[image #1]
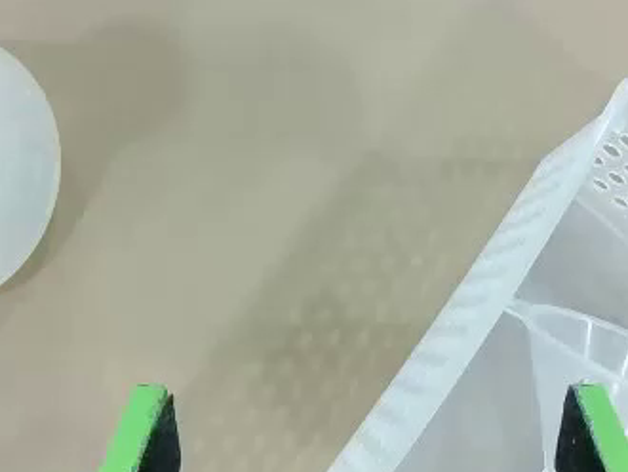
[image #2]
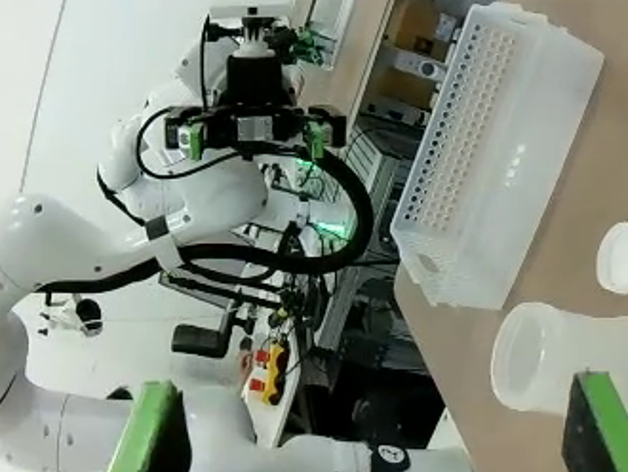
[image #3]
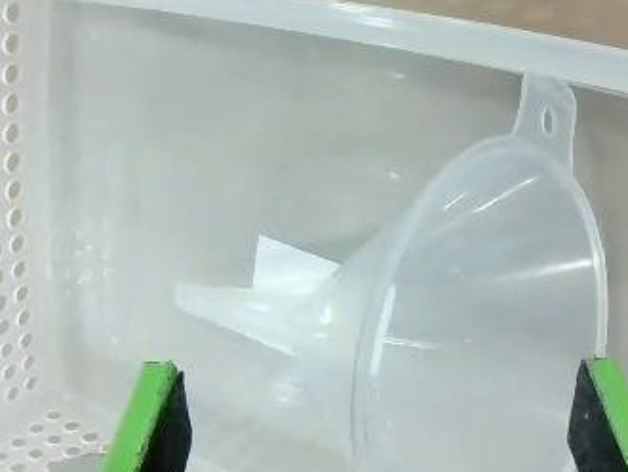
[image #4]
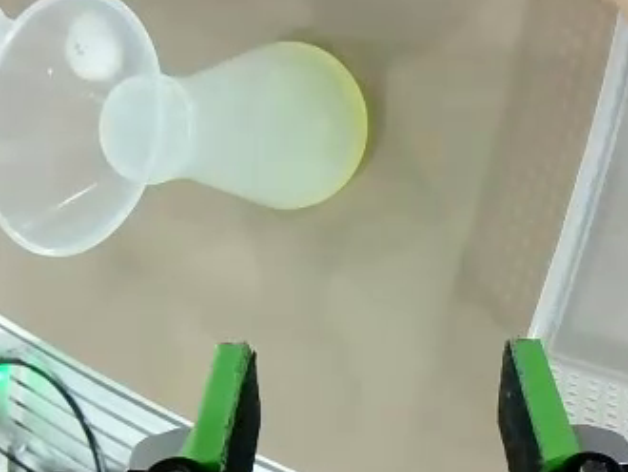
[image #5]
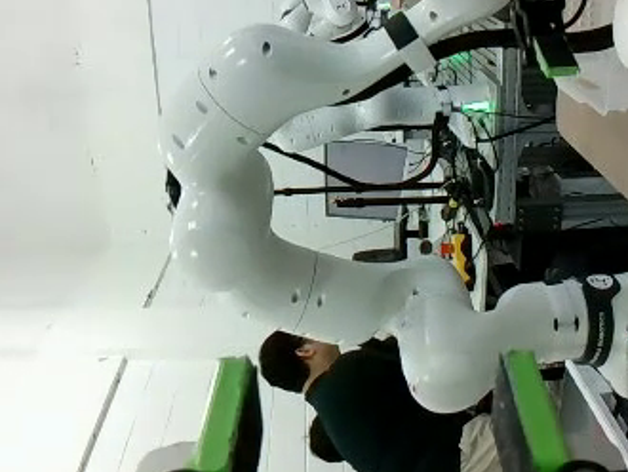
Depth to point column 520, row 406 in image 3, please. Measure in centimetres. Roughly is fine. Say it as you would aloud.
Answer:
Twenty centimetres.
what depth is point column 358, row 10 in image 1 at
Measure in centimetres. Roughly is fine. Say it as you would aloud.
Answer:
Twenty-eight centimetres.
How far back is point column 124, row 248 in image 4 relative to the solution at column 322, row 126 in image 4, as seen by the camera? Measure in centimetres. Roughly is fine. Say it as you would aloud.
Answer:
Thirteen centimetres.
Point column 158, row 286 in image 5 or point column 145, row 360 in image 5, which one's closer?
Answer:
Point column 145, row 360 in image 5.
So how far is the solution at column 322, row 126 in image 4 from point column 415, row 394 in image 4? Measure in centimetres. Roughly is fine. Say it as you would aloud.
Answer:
Eighteen centimetres.
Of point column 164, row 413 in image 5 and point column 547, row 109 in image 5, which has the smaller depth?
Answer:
Point column 547, row 109 in image 5.
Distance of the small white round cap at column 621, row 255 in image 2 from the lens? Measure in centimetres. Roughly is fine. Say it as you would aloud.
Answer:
Forty-eight centimetres.
